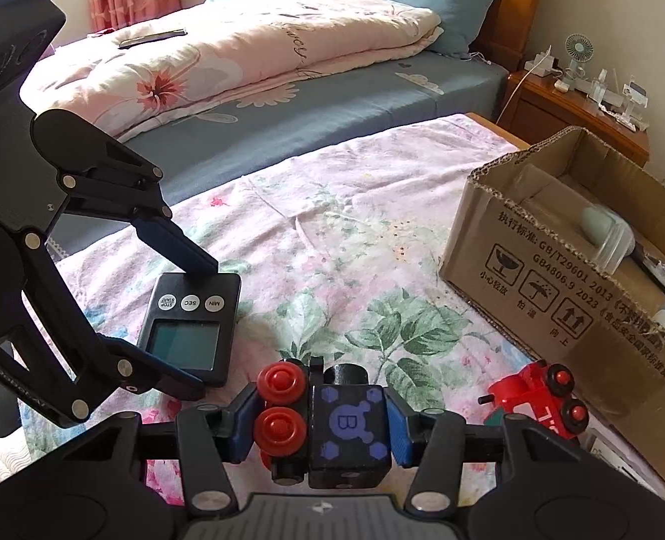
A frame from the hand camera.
the surface at (x=57, y=300) depth = 4 inches
the surface at (x=569, y=166) depth estimate = 13 inches
the surface at (x=293, y=339) range from camera = 8 inches
the surface at (x=202, y=237) camera distance = 10 inches
distance from camera to the surface at (x=593, y=120) = 31 inches
range to the surface at (x=321, y=394) = 5 inches
